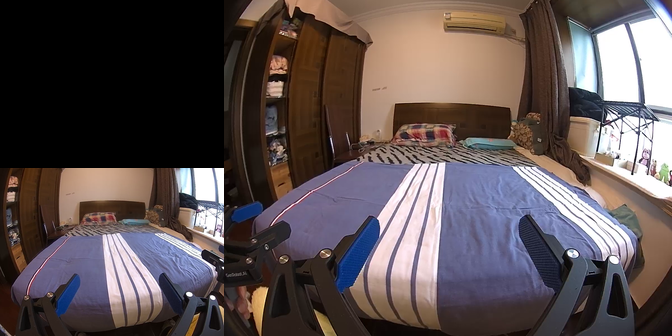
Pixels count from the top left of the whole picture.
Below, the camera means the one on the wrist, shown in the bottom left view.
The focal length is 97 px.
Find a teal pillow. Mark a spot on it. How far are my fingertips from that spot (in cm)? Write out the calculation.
Where the fingertips would meet: pixel (120, 272), depth ≈ 13.1 cm
Teal pillow: pixel (134, 222), depth ≈ 172.4 cm
Ahead = object depth - fingertip depth = 172.4 - 13.1 = 159.3 cm
Right of the fingertips ≈ 26.3 cm
Down from the fingertips ≈ -49.1 cm
Straight-line distance = √(ahead² + right² + down²) = √(159.3² + 26.3² + (-49.1)²) = 168.8 cm
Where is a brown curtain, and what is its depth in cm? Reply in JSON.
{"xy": [165, 192], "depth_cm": 146.1}
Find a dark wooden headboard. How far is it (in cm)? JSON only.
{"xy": [112, 207], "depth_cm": 194.9}
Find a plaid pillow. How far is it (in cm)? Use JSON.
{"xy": [98, 218], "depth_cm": 165.3}
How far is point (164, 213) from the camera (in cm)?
164.0
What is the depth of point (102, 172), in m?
1.685
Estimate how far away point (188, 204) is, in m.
1.235
